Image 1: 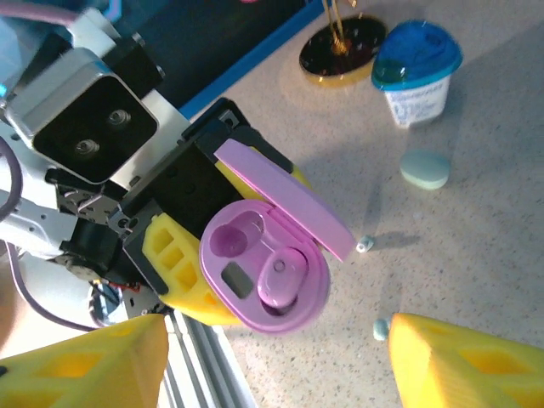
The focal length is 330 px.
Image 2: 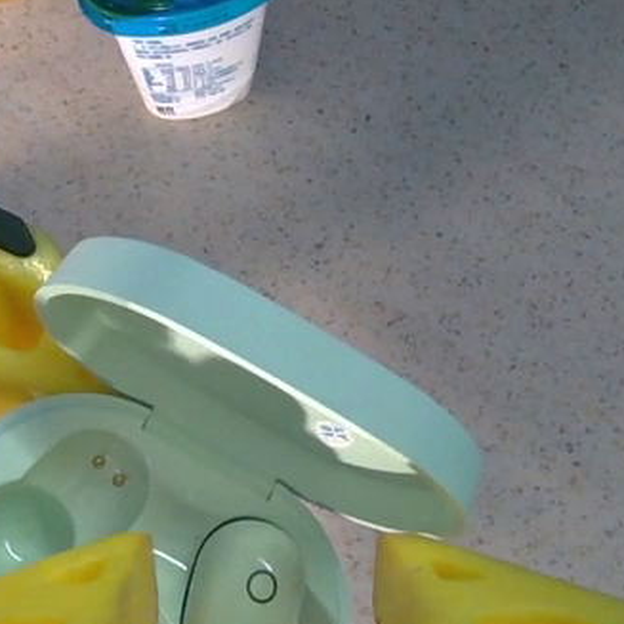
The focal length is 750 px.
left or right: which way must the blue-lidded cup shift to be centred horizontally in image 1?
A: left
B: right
A
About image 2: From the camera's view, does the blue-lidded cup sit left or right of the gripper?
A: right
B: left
B
